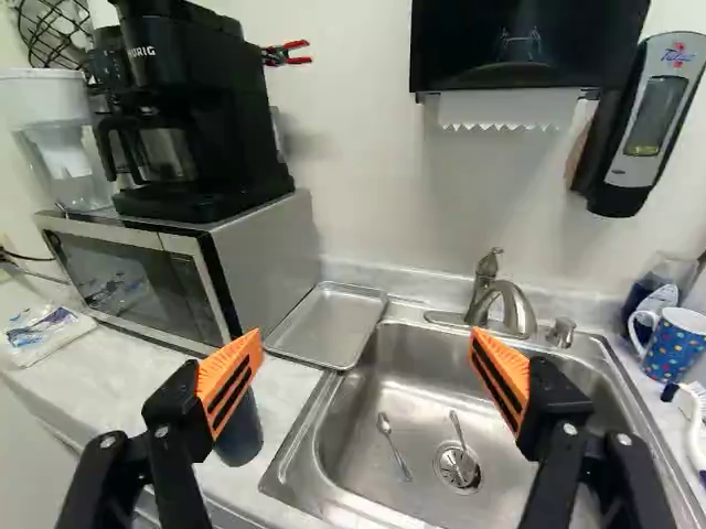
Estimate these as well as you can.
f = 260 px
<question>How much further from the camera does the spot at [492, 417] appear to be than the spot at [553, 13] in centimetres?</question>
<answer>36.1 centimetres</answer>
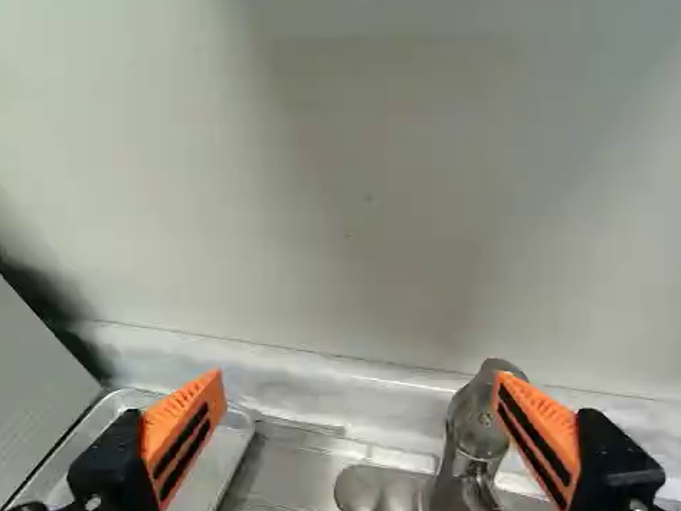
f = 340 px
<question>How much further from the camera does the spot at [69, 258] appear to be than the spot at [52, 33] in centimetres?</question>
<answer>15.1 centimetres</answer>
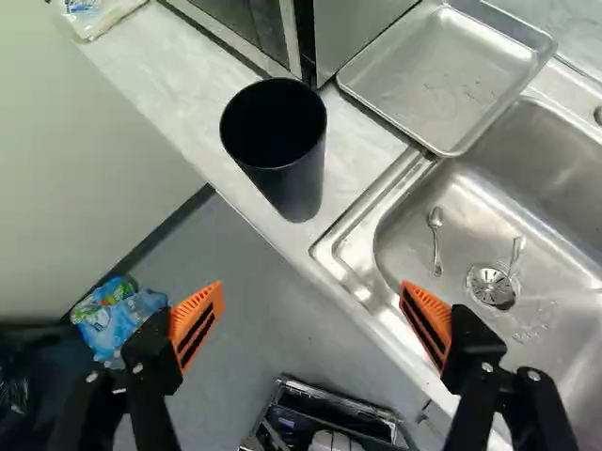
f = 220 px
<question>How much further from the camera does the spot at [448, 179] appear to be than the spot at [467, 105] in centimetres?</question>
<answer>16.3 centimetres</answer>
